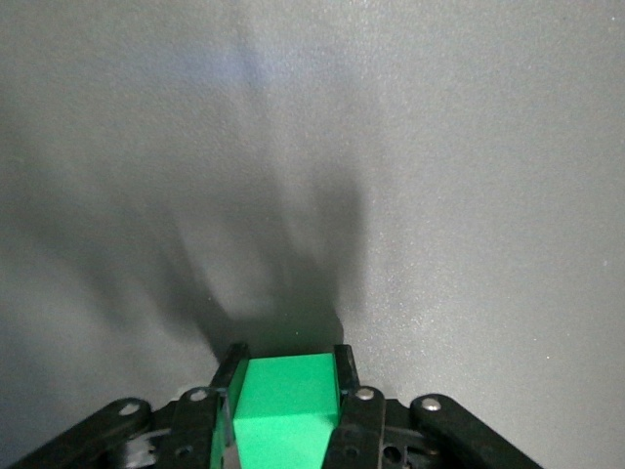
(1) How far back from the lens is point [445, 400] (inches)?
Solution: 4.3
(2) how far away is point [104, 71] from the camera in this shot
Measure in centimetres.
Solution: 12.6
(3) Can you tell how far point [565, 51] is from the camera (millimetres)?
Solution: 134
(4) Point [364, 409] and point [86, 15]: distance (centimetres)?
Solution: 15.0
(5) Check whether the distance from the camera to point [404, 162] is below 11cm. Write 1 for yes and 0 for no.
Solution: 0
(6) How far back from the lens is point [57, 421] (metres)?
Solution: 0.167
